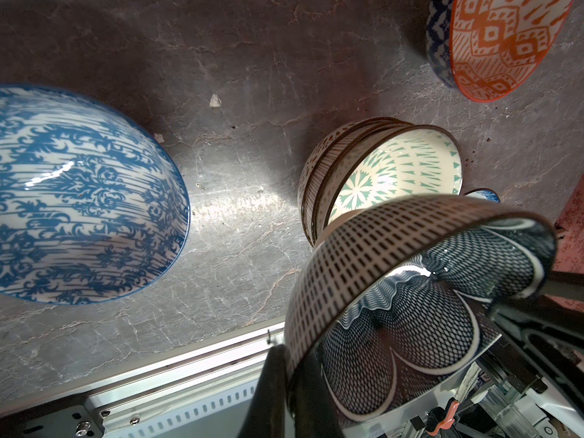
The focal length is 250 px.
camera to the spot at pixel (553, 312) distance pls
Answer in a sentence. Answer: The depth of the spot at pixel (553, 312) is 93 mm.
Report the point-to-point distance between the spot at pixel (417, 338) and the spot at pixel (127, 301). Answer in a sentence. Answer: The distance from the spot at pixel (417, 338) to the spot at pixel (127, 301) is 239 mm.
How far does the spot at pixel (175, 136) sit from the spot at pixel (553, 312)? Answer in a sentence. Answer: The segment joining the spot at pixel (553, 312) and the spot at pixel (175, 136) has a length of 224 mm.
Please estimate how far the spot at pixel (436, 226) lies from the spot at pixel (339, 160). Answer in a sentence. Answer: The straight-line distance between the spot at pixel (436, 226) and the spot at pixel (339, 160) is 91 mm.
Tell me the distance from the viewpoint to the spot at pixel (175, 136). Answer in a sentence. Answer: From the lens, the spot at pixel (175, 136) is about 182 mm away.
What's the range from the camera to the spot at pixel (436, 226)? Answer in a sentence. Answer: The distance from the camera to the spot at pixel (436, 226) is 69 mm.
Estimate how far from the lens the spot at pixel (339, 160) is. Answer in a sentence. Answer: The distance between the camera and the spot at pixel (339, 160) comes out to 153 mm.
